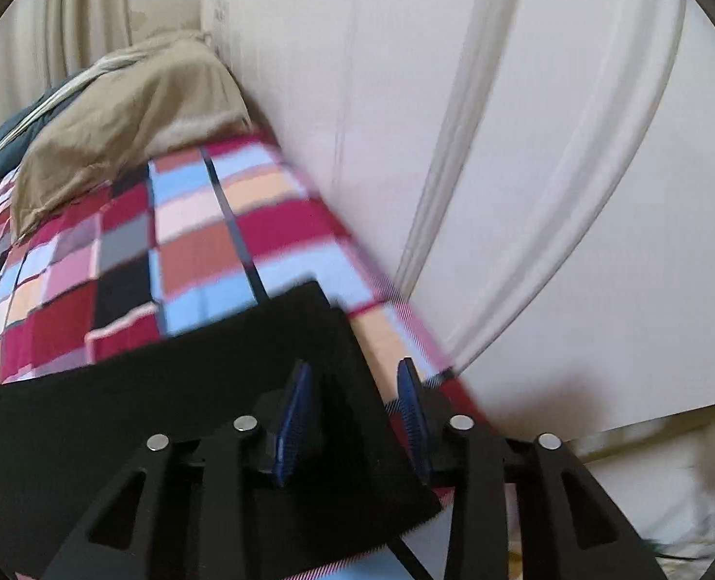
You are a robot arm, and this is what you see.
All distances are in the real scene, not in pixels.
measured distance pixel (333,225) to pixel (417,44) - 0.148 m
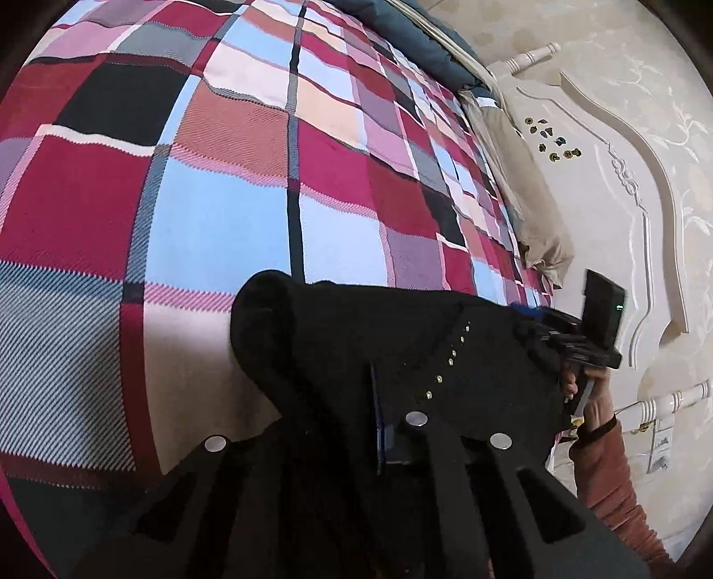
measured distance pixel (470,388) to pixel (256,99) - 0.233 m
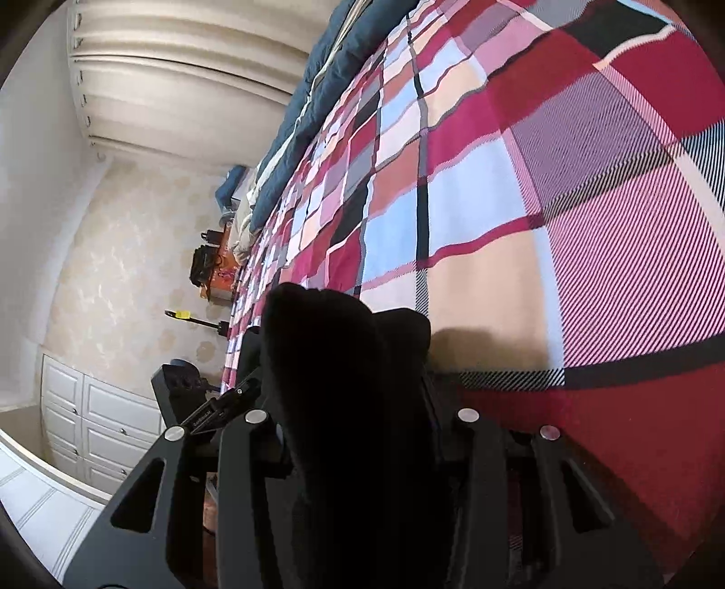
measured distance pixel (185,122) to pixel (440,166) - 2.025 m
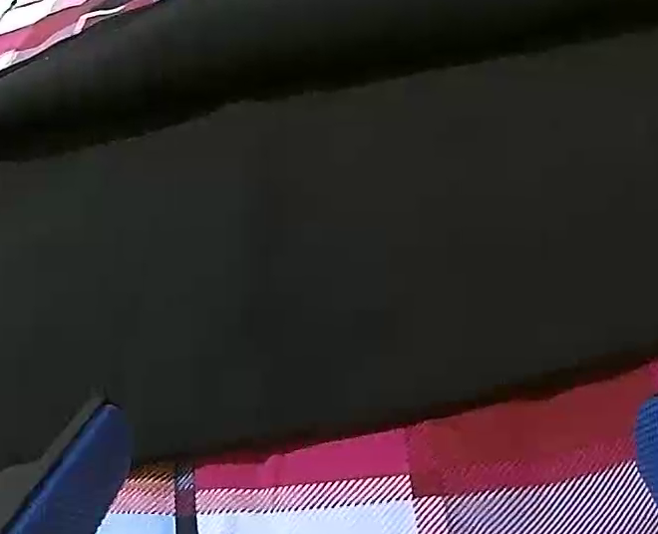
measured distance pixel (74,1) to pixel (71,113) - 0.277 m
